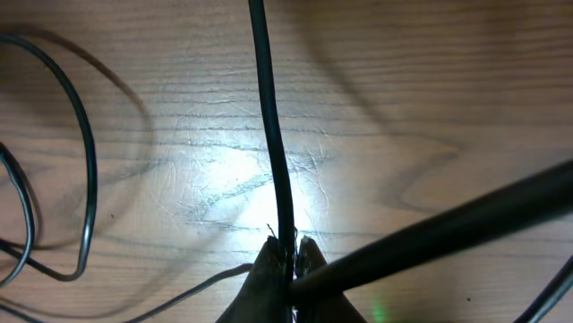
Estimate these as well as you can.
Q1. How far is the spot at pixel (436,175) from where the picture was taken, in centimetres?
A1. 19.4 centimetres

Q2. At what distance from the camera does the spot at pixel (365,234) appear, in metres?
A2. 0.215 metres

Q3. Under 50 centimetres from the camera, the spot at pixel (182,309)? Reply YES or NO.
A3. YES

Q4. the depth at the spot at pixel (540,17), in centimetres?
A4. 15.5 centimetres

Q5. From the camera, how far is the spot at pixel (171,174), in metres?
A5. 0.195 metres

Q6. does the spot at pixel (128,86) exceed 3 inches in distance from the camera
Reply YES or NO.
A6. YES

